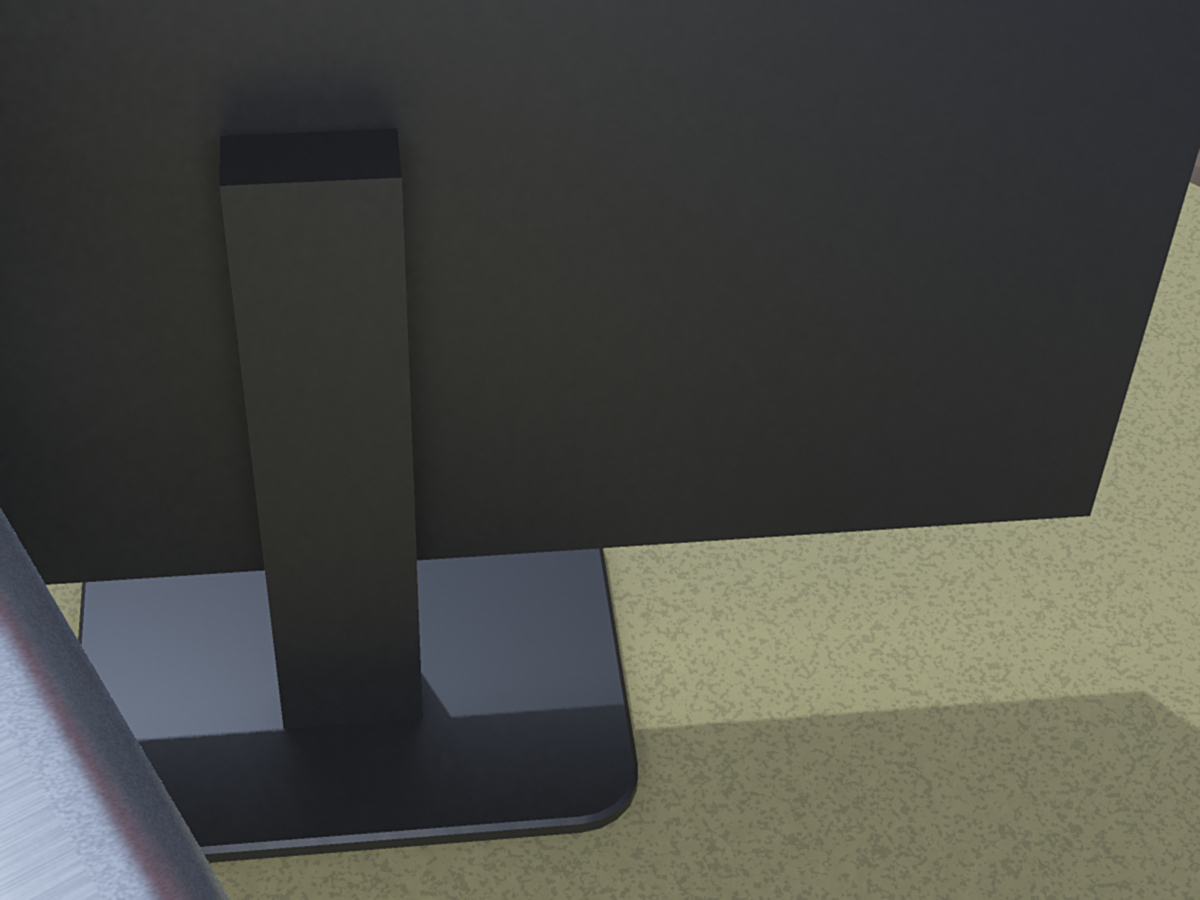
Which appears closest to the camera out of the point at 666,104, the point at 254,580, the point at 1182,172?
the point at 666,104

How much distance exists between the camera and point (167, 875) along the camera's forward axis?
1.261 ft

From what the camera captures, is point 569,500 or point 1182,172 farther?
point 569,500

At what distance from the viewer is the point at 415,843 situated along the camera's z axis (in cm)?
79.8

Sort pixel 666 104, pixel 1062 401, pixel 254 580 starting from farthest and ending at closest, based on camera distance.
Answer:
pixel 254 580
pixel 1062 401
pixel 666 104

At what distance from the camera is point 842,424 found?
2.557ft

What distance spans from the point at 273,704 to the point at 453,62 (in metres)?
0.30

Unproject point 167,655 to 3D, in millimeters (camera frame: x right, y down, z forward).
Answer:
(-175, 83, 850)

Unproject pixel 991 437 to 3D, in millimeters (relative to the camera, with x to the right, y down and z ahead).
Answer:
(148, -5, 794)

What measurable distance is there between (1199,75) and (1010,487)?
0.637 ft

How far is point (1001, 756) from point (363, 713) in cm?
25.6

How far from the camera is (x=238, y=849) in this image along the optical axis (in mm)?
788

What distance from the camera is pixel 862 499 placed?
811mm

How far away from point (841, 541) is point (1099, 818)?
6.67 inches

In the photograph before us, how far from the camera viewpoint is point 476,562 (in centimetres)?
89.1

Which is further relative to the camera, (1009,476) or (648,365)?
(1009,476)

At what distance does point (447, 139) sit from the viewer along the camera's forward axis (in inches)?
26.17

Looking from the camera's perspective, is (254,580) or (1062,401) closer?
(1062,401)

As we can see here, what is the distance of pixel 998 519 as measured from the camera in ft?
2.72

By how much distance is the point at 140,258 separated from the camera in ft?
2.24

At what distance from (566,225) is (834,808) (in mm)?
269

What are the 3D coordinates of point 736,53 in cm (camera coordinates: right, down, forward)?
(4.3, -12.4, 65.4)

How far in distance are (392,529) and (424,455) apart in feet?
0.10
